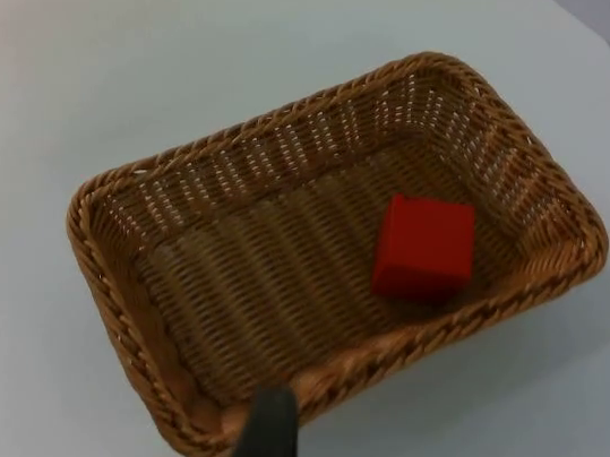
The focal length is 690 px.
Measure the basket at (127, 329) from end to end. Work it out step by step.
Physical size ≈ 29.5 cm
Endpoints: (111, 341), (540, 143)
Size in pixels = √((540 - 111)² + (341 - 143)²) = 472 px
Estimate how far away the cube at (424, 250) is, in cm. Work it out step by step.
Physical size ≈ 6.6 cm
Endpoints: (417, 301), (432, 198)
Size in pixels = √((432 - 417)² + (301 - 198)²) = 104 px
Depth = focal length · physical size / size in pixels = 690 · 6.6 / 104 = 43.8 cm
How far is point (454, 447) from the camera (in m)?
0.416
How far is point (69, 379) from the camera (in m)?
0.427
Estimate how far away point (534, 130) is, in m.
0.539
